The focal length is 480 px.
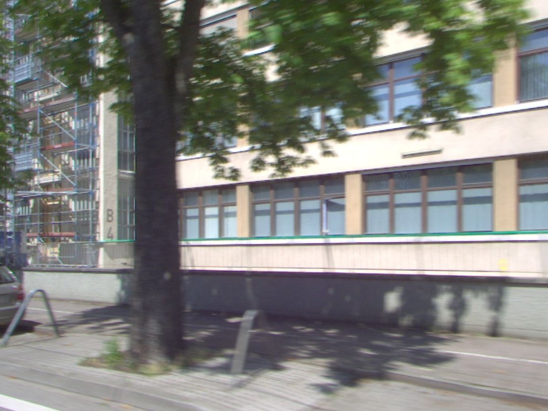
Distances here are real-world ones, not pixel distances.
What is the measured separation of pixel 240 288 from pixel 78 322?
3.41 m

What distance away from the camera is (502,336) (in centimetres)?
745

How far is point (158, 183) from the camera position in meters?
6.40

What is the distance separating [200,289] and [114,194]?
46.2 feet

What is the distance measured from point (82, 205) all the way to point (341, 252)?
1353 cm

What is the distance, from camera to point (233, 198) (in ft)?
78.6

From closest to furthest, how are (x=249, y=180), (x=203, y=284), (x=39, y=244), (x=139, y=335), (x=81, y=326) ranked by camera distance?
(x=139, y=335) → (x=81, y=326) → (x=203, y=284) → (x=249, y=180) → (x=39, y=244)

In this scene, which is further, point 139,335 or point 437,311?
point 437,311

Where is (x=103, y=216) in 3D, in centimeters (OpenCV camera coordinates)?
(-803, 57, 2360)

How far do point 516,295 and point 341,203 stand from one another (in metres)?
13.1

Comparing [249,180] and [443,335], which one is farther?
[249,180]

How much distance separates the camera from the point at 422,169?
17.9 m

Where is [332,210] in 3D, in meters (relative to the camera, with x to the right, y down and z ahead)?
(2.53, 0.22, 20.56)

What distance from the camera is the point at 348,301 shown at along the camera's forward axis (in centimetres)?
916

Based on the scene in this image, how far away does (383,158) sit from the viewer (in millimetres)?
18708

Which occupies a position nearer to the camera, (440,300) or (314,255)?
(440,300)

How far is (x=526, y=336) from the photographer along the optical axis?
23.8ft

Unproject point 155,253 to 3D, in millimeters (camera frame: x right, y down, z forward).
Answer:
(-1501, 602, 6283)

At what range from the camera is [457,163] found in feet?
55.9

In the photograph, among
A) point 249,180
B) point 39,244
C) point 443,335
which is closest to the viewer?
point 443,335

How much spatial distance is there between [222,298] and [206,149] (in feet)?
10.7

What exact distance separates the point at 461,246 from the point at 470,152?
322 centimetres

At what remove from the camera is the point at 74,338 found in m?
8.50
